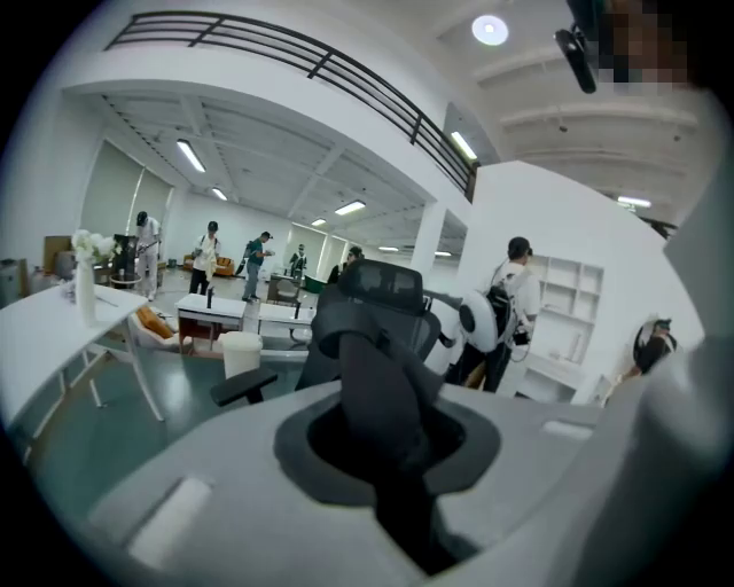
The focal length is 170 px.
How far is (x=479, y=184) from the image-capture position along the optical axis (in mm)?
2591

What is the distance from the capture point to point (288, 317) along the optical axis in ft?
5.06

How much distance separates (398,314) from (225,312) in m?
1.45

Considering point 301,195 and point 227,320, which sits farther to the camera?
point 301,195

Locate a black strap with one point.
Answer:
[380, 390]

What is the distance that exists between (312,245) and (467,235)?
4053 millimetres

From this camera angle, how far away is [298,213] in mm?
4604

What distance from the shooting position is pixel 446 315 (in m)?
1.61

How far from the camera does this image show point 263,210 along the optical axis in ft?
14.29

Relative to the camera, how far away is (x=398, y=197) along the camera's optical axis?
9.665 ft

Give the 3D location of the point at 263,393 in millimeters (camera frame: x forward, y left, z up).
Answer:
(1091, 845, -782)

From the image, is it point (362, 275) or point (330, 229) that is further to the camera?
point (330, 229)

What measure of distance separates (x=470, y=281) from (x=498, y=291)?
168.6 cm

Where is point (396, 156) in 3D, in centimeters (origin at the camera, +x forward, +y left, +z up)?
(167.2, -26.2, 155.1)

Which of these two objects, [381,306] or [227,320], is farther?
[227,320]

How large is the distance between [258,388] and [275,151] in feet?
10.14

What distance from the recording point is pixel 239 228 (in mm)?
4149

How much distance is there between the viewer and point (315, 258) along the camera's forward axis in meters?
4.96
